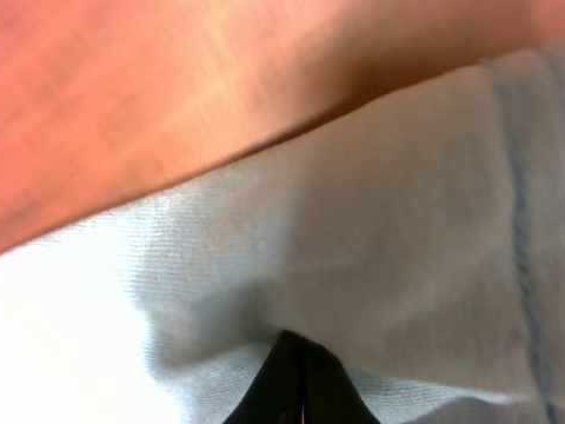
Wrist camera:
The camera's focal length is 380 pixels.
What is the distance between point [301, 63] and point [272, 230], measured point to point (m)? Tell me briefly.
distance from point [301, 63] to point [272, 230] is roughly 0.036 m
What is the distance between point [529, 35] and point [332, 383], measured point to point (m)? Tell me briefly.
distance from point [529, 35] to point [332, 383] is roughly 0.074 m
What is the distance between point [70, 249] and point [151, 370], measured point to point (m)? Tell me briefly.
distance from point [70, 249] to point [151, 370] is roughly 0.037 m
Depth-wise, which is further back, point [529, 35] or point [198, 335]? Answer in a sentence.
In terms of distance to the camera, between point [529, 35] and point [198, 335] the larger belongs to point [198, 335].
